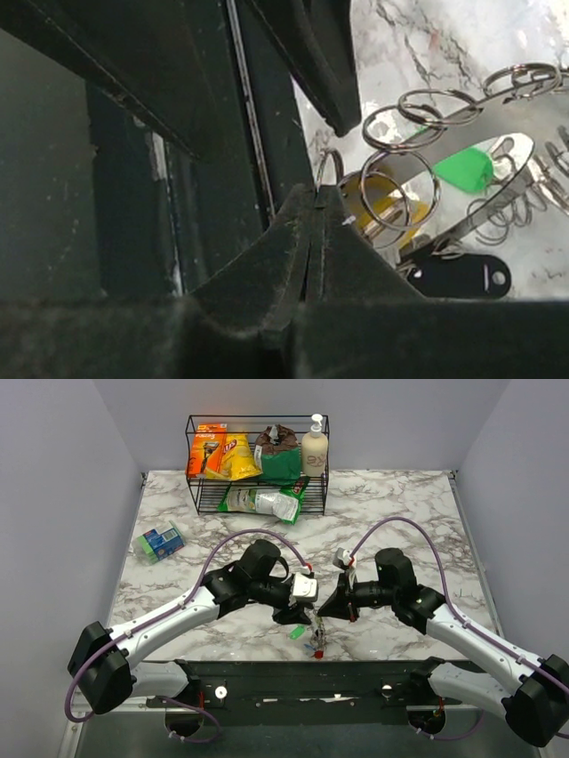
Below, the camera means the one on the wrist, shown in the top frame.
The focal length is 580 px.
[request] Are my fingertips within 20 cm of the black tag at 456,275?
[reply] yep
